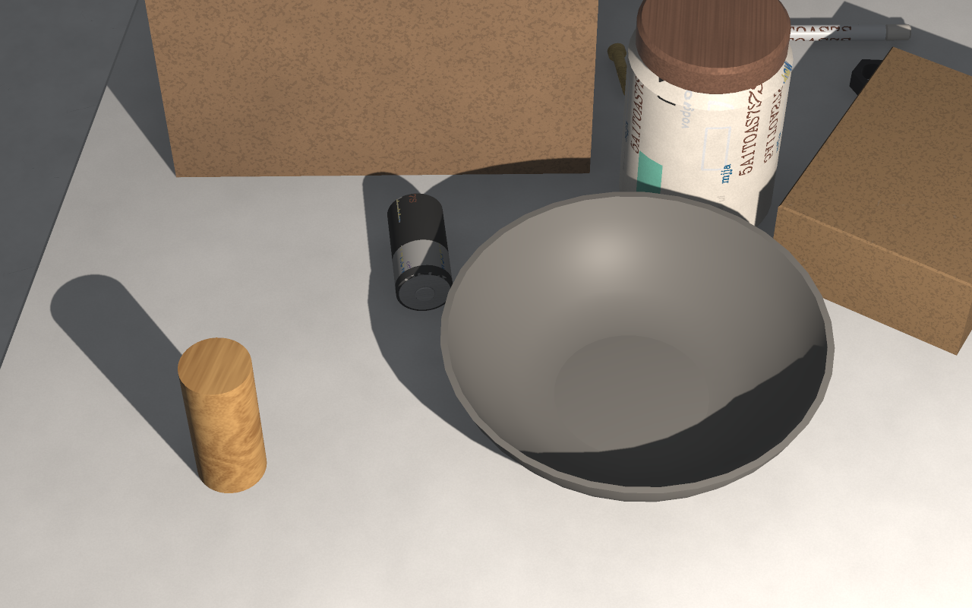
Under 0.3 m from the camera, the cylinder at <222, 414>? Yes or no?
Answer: no
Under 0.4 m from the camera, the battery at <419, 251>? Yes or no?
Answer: no
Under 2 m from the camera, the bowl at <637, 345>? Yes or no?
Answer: yes
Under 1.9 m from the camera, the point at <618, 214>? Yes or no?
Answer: yes
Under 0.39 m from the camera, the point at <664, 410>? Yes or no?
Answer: no
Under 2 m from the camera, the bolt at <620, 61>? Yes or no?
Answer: yes
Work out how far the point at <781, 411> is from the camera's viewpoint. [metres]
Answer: 0.815 m
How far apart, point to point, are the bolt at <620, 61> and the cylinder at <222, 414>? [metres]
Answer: 0.315 m
